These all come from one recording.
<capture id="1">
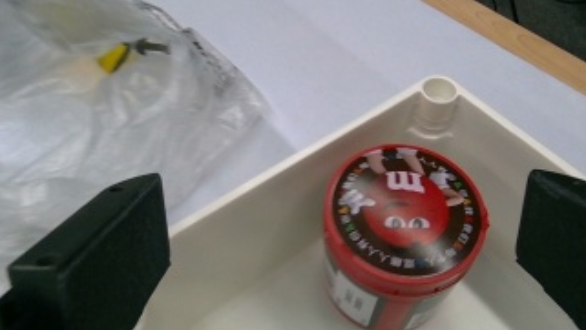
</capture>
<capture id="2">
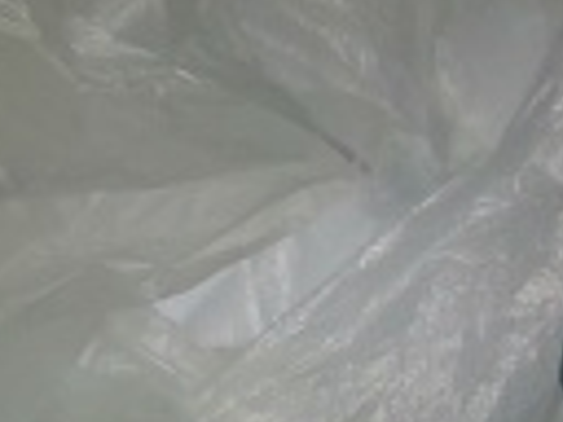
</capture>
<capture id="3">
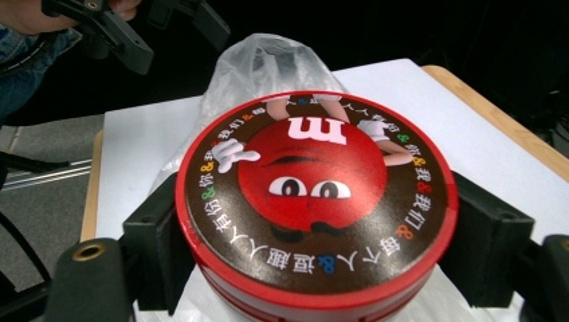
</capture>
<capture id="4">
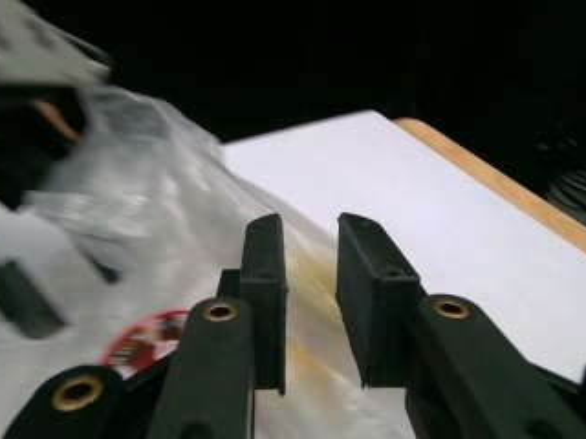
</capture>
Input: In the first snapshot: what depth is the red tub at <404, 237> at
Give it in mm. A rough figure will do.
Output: 151 millimeters
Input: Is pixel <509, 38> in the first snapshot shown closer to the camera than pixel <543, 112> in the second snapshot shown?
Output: nope
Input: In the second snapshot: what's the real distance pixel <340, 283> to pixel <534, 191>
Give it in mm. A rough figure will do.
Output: 52 millimeters
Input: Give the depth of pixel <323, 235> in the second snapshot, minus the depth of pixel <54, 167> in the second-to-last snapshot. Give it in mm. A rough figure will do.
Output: -864 millimeters
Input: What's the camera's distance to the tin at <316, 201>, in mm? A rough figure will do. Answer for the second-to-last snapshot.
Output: 68 millimeters
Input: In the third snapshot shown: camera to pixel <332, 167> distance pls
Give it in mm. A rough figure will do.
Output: 75 millimeters
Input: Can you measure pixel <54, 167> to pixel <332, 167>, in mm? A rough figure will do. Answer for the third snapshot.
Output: 1450 millimeters
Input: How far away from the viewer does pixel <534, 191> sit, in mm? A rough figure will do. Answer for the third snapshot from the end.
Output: 231 millimeters
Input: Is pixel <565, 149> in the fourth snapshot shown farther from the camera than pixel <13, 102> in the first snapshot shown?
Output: yep
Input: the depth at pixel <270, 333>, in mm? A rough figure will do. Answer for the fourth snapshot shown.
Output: 75 millimeters
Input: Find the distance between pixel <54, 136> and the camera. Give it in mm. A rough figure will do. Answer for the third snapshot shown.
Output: 1352 millimeters
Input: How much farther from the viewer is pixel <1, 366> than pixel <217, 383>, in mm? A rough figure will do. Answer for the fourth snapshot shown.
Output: 170 millimeters
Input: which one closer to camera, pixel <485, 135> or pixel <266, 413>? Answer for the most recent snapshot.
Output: pixel <266, 413>
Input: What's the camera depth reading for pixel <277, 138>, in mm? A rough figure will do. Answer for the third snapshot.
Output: 83 millimeters
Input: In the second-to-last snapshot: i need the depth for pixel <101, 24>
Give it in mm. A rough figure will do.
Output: 199 millimeters
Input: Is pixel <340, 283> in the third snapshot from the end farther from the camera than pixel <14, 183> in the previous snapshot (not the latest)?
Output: nope
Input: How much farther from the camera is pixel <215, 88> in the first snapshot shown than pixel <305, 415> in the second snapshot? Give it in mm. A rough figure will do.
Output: 93 millimeters
